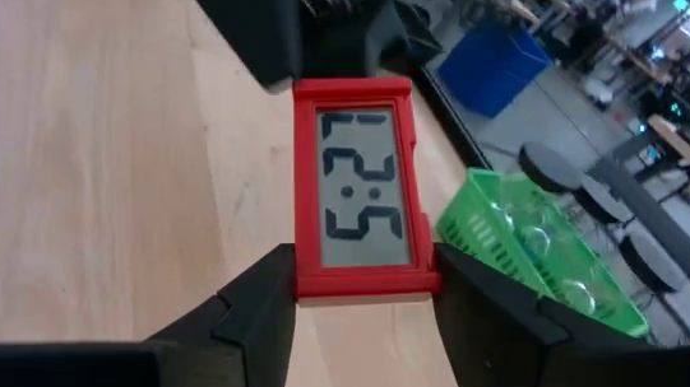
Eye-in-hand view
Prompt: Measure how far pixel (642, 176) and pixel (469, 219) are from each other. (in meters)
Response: 2.769

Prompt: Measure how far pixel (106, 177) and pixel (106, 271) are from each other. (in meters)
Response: 0.056

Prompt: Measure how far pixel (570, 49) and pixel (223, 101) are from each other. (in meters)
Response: 5.495

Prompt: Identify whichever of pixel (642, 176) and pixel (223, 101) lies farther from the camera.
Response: pixel (642, 176)

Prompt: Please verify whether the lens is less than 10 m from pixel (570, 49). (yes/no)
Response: yes

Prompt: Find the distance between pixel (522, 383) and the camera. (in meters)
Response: 0.066

